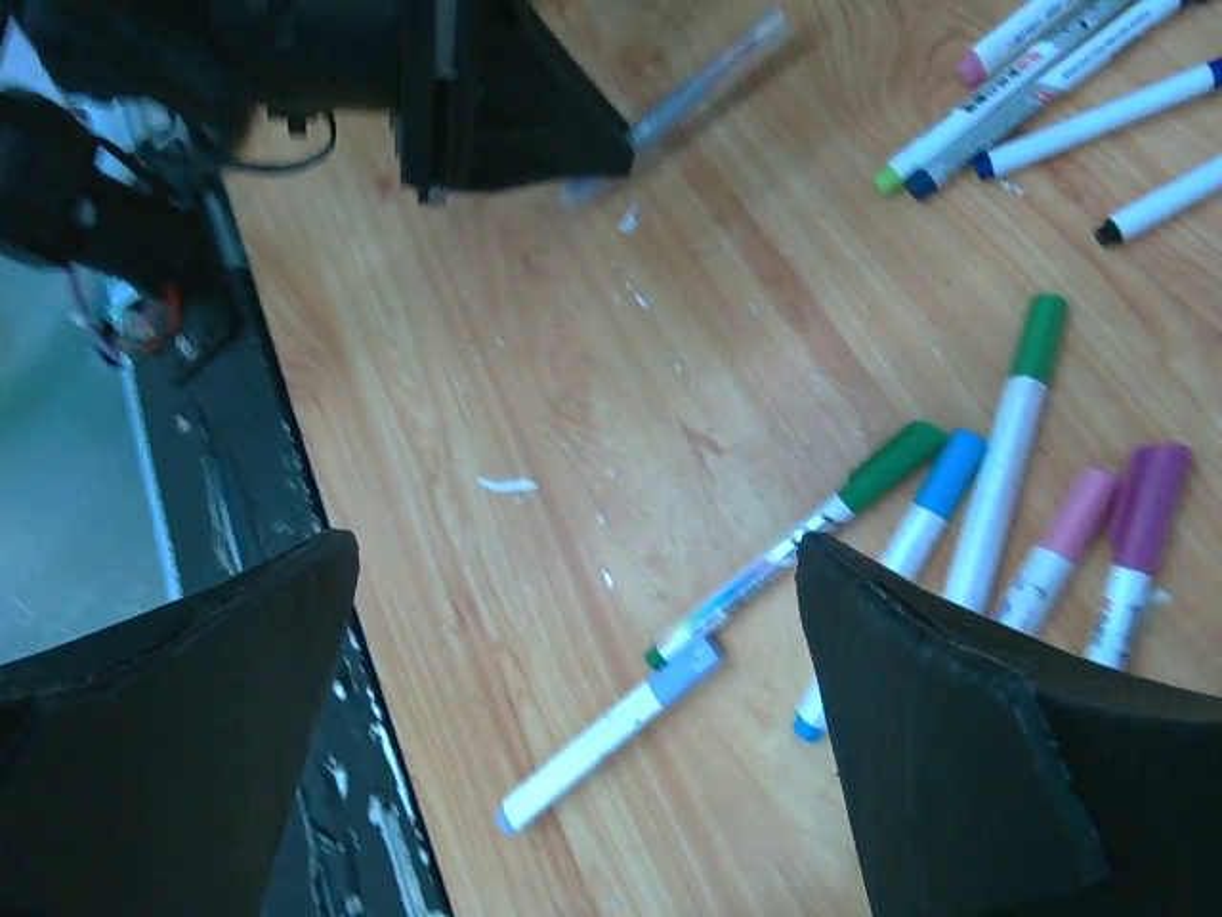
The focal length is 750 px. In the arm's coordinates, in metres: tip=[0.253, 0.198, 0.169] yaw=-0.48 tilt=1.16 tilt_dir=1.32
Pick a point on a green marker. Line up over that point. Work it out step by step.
Green marker: at (919, 440)
Going straight down, the gripper lands at: (776, 590)
Gap right in the picture ≈ 0.057 m
Gap up in the picture ≈ 0.050 m
Picture right, in the arm's axes = (cos(yaw), sin(yaw)) = (cos(-0.48), sin(-0.48)) = (0.887, -0.462)
Picture up, in the arm's axes = (-sin(yaw), cos(yaw)) = (0.462, 0.887)
Move = gap right × picture right + gap up × picture up = 0.057 × (0.887, -0.462) + 0.050 × (0.462, 0.887) = (0.074, 0.018) m
Target = tip + move = (0.253, 0.198) + (0.074, 0.018) = (0.327, 0.216) m
Length of the move = √(0.074² + 0.018²) = 0.076 m
Already lined up (within 0.02 m)? 0.076 ≥ 0.02, so no
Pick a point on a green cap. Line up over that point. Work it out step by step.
Green cap: at (1051, 310)
Going straight down, the gripper lands at: (776, 590)
Gap right in the picture ≈ 0.103 m
Gap up in the picture ≈ 0.090 m
Picture right, in the arm's axes = (cos(yaw), sin(yaw)) = (cos(-0.48), sin(-0.48)) = (0.887, -0.462)
Picture up, in the arm's axes = (-sin(yaw), cos(yaw)) = (0.462, 0.887)
Move = gap right × picture right + gap up × picture up = 0.103 × (0.887, -0.462) + 0.090 × (0.462, 0.887) = (0.133, 0.032) m
Target = tip + move = (0.253, 0.198) + (0.133, 0.032) = (0.386, 0.230) m
Length of the move = √(0.133² + 0.032²) = 0.137 m
Already lined up (within 0.02 m)? 0.137 ≥ 0.02, so no
